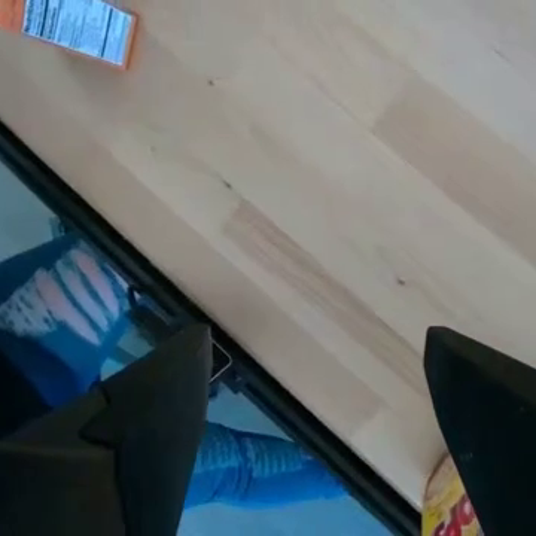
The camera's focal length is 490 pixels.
**How far is the orange packet at pixel [82, 24] from the end of the gripper fingers? [inches]**
12.0

